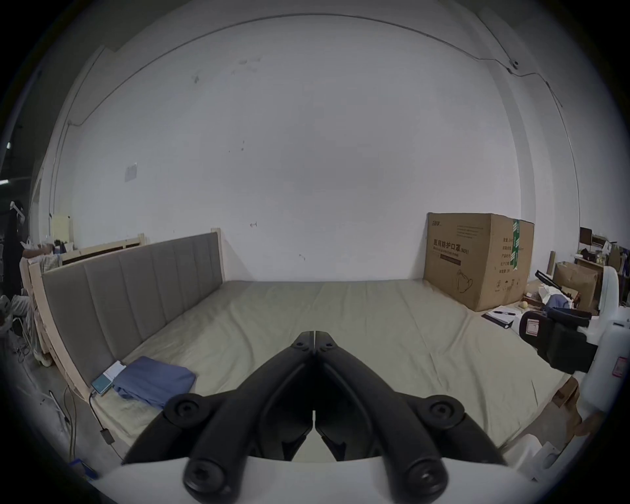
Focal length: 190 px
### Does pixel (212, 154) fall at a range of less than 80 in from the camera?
yep

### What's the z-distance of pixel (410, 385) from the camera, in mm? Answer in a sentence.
Pixel (410, 385) has a depth from the camera of 373 mm.

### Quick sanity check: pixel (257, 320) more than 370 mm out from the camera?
yep

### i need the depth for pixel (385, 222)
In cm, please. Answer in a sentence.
In camera coordinates, pixel (385, 222) has a depth of 122.7 cm.

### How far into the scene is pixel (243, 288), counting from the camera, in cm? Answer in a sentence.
The camera sees pixel (243, 288) at a depth of 111.6 cm.

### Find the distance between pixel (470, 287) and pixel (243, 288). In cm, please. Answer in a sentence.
From pixel (470, 287) to pixel (243, 288) it is 133.2 cm.

